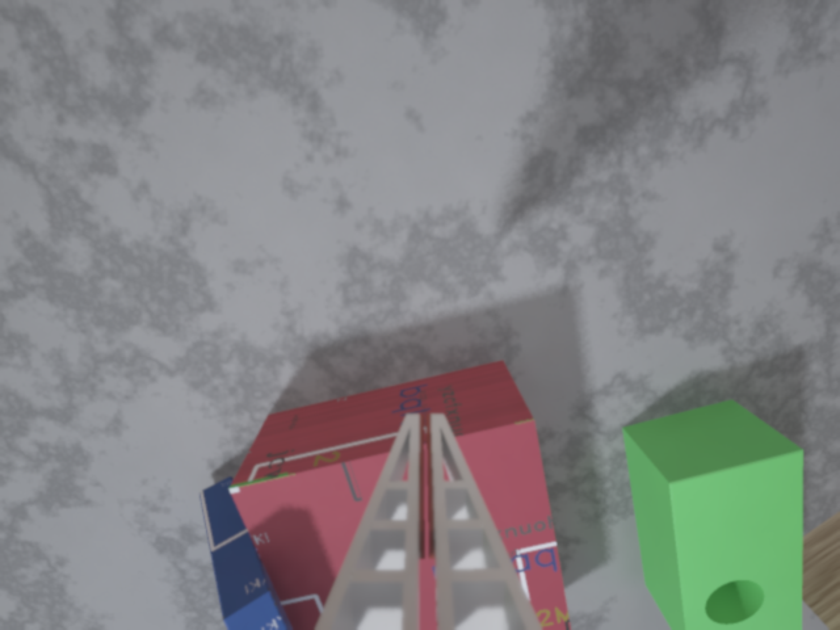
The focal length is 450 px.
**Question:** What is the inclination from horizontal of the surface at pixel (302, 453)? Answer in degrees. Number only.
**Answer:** 90

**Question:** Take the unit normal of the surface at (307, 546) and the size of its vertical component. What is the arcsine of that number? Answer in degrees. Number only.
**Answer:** 90

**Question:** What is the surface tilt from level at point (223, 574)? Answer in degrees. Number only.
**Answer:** 90

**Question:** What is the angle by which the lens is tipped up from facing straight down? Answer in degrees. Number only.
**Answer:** 19

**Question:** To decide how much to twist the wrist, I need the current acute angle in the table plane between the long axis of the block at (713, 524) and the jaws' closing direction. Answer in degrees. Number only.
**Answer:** 76

